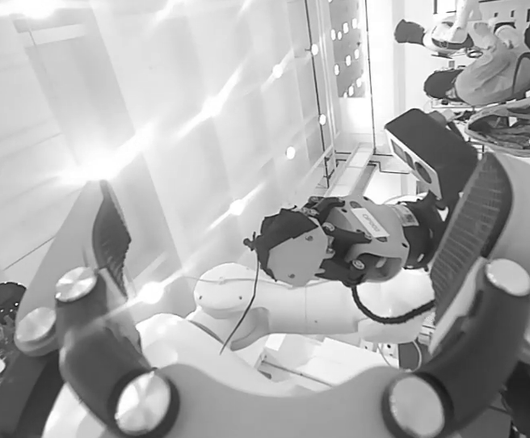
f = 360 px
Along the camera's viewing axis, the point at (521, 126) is 2.03 meters out.
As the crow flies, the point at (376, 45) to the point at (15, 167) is 6.45 meters.
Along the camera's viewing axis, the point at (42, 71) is 4.38 meters out.
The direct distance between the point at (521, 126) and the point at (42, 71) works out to 5.12 meters.
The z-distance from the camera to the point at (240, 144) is 6.44 meters.
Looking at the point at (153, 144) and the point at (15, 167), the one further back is the point at (153, 144).
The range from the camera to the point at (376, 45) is 6.74 meters.
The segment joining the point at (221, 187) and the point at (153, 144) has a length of 1.51 meters.
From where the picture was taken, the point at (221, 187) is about 6.29 meters away.
